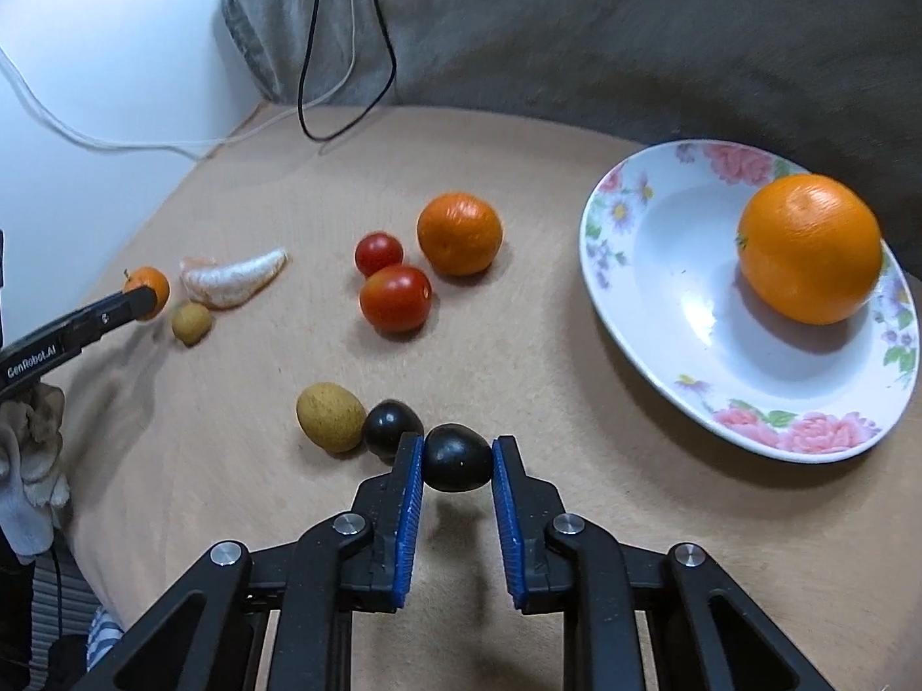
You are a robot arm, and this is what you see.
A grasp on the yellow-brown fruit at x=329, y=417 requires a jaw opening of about 1.2 inches.
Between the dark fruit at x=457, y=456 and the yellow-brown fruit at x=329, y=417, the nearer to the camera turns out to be the dark fruit.
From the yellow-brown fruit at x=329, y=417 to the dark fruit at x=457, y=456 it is 2.4 inches.
